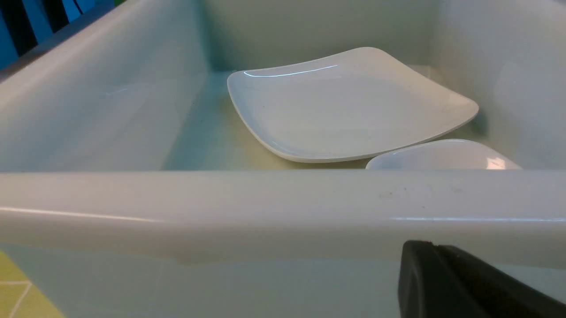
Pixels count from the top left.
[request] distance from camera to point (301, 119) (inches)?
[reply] 17.6 in
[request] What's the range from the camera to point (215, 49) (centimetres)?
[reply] 58.6 cm
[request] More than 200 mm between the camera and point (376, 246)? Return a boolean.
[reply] false
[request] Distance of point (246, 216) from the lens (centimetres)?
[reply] 12.9 cm
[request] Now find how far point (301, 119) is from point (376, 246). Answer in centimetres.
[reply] 32.9 cm
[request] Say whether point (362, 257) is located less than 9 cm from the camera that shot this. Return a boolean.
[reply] false
